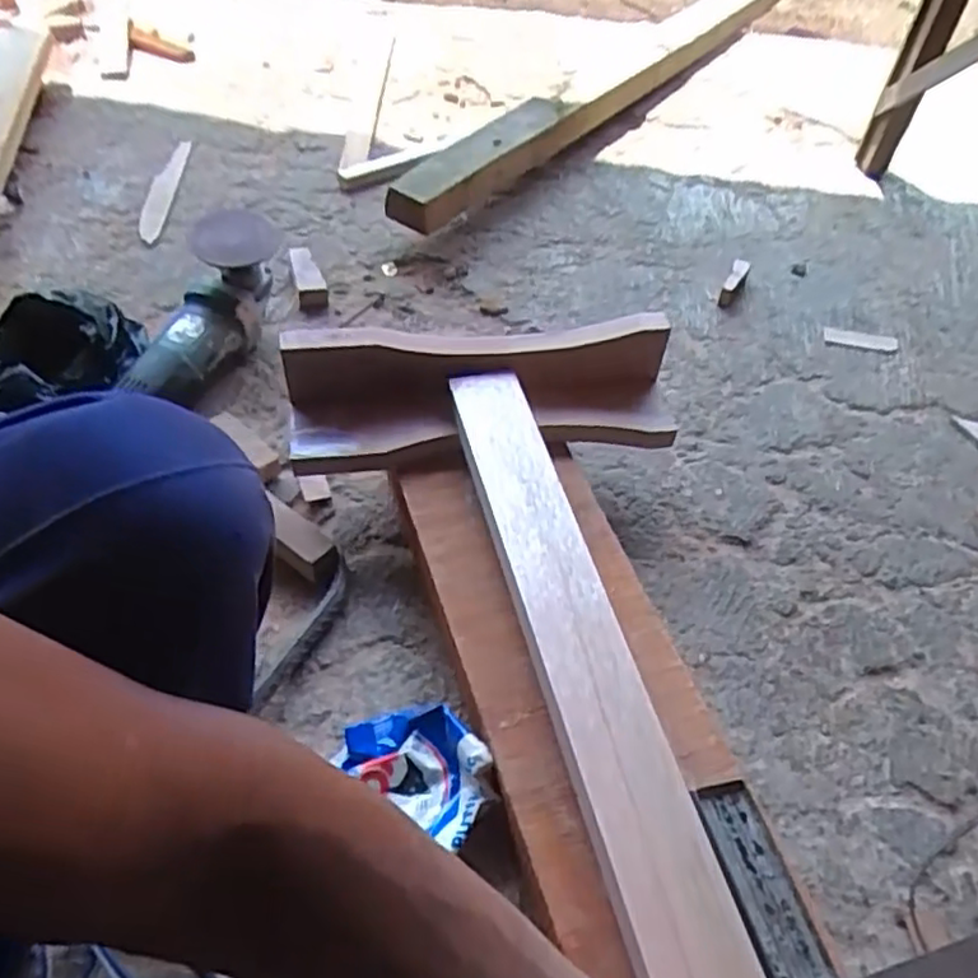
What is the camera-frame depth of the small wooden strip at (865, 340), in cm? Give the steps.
Opposite edges: (823, 334), (898, 347)
True span across the line of sight ~ 8.8 cm
Apparent span = sqrt((898 - 823)**2 + (347 - 334)**2) = 76 px
Focal length ~ 800 px
Distance = focal length * true span / apparent span = 800 * 8.8 / 76 = 92.6 cm
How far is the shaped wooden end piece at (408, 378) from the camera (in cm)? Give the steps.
Opposite edges: (288, 398), (659, 370)
True span across the line of sight ~ 31.8 cm
Apparent span = sqrt((659 - 288)**2 + (398 - 370)**2) = 372 px
Distance = focal length * true span / apparent span = 800 * 31.8 / 372 = 68.4 cm
